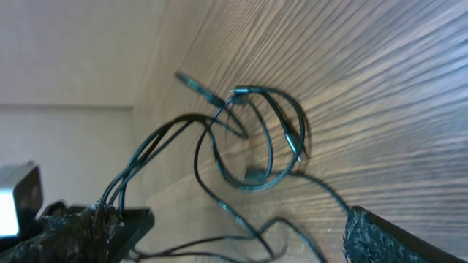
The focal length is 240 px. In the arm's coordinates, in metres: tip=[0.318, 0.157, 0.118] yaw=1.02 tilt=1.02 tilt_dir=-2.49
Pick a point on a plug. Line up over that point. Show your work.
Plug: pixel (291, 136)
Going straight down, the gripper lands at: (386, 169)
Offset right in the image ≈ -0.089 m
Offset up in the image ≈ 0.012 m
Image right, in the arm's axes = (cos(yaw), sin(yaw)) = (cos(1.02), sin(1.02)) = (0.523, 0.852)
Image up, in the arm's axes = (-sin(yaw), cos(yaw)) = (-0.852, 0.523)
Move = offset right · image right + offset up · image up = -0.089 · (0.523, 0.852) + 0.012 · (-0.852, 0.523) = (-0.057, -0.070) m
Target = tip + move = (0.318, 0.157) + (-0.057, -0.070) = (0.261, 0.087) m
Distance to move = √((-0.057)² + (-0.070)²) = 0.090 m
Already lined up (within 0.02 m)? 0.090 ≥ 0.02, so no
